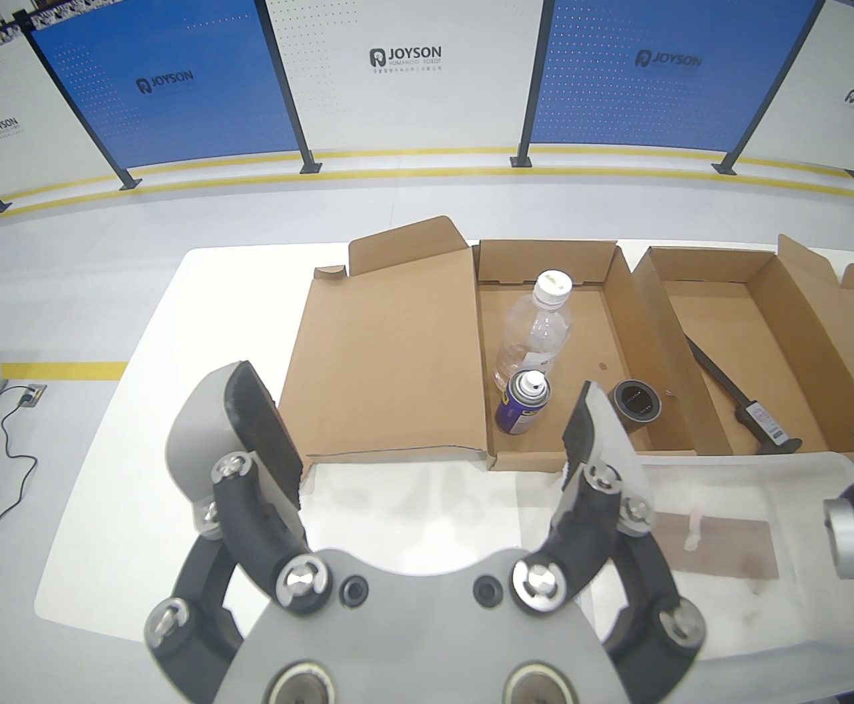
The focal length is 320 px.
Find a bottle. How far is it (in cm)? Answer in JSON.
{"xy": [534, 333], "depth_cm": 30.7}
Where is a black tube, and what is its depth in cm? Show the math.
Position in the image: (637, 401)
Opposite edges: (625, 380), (647, 423)
Span in pixels = √((647 - 625)² + (423 - 380)²) = 48 px
Physical span ≈ 5.0 cm
Distance from the camera = focal length × physical span / span in pixels = 320 × 5.0 / 48 = 33.3 cm
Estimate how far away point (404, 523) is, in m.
0.35
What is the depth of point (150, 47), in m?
1.60
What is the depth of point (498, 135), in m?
2.09
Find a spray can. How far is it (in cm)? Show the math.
Position in the image: (522, 401)
Opposite edges: (503, 395), (541, 409)
Span in pixels = √((541 - 503)² + (409 - 395)²) = 40 px
Physical span ≈ 4.0 cm
Distance from the camera = focal length × physical span / span in pixels = 320 × 4.0 / 40 = 32.0 cm
